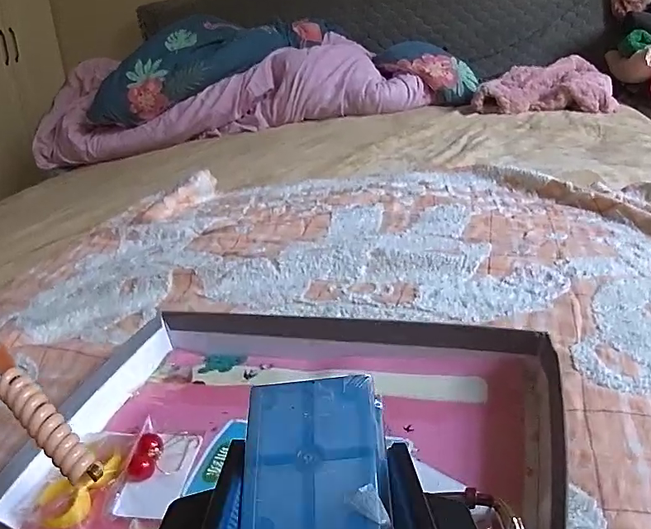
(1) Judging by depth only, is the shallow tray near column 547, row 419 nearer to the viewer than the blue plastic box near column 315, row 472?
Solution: No
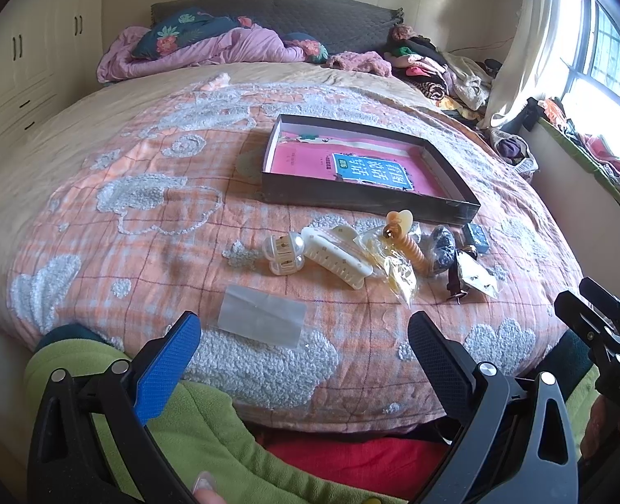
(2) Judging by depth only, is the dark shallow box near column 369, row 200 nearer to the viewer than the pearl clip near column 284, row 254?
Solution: No
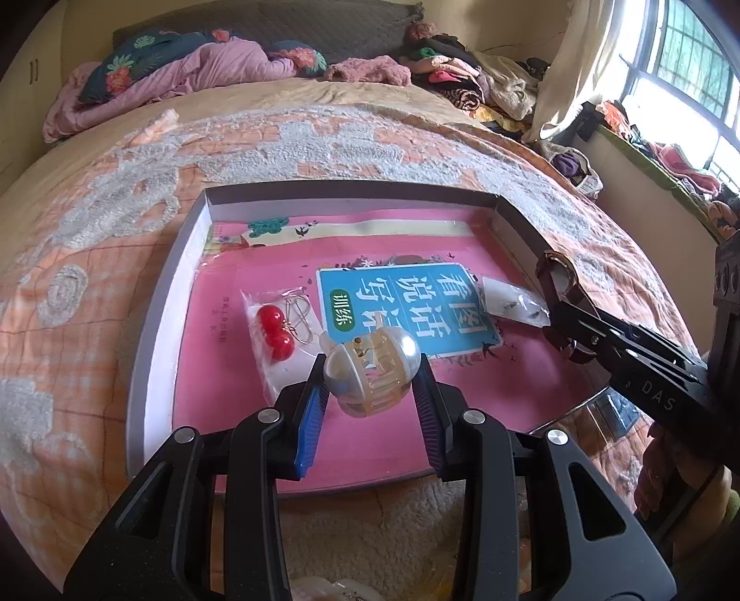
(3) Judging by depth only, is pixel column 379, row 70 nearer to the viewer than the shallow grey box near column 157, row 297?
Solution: No
